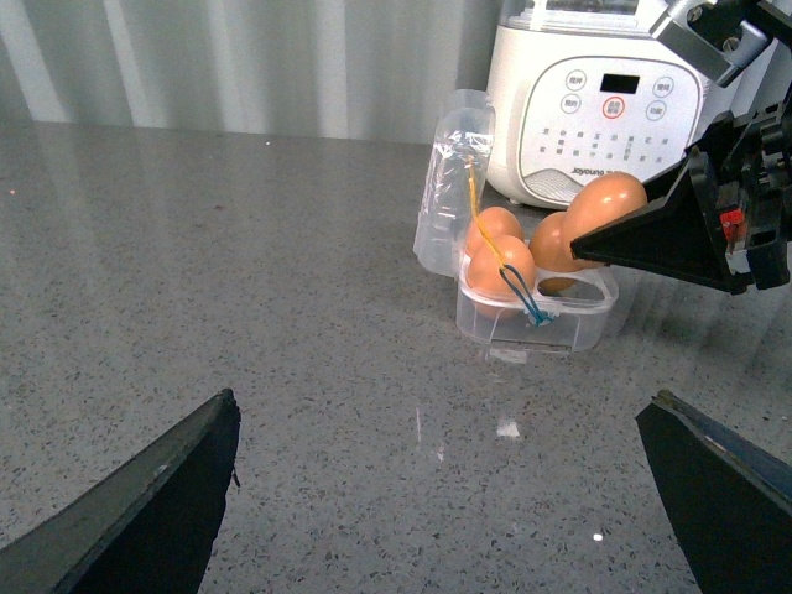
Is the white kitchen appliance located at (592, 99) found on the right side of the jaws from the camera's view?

yes

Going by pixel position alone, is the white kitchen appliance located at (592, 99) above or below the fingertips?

The white kitchen appliance located at (592, 99) appears above the fingertips in the photo.

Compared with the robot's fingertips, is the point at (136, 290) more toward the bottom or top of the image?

The point at (136, 290) is closer to the top edge than the robot's fingertips.

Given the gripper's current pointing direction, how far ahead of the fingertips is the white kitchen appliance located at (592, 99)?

The white kitchen appliance located at (592, 99): 15.2 inches.

